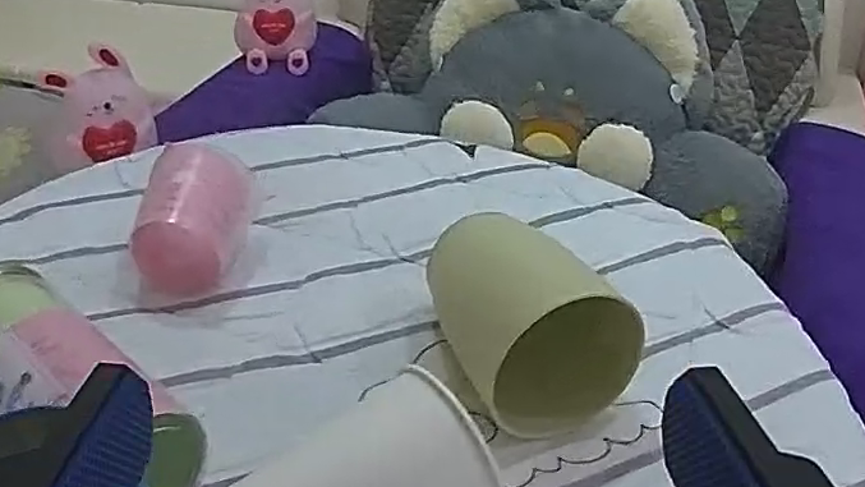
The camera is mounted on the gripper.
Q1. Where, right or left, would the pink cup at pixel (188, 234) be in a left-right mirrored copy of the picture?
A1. right

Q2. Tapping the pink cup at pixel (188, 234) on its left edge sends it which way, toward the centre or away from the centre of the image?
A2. toward the centre

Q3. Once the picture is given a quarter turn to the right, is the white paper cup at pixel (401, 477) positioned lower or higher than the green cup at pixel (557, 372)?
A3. higher

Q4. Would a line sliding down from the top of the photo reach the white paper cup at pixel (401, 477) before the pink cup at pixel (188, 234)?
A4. no

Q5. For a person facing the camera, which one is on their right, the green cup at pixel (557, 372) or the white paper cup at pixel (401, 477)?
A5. the white paper cup

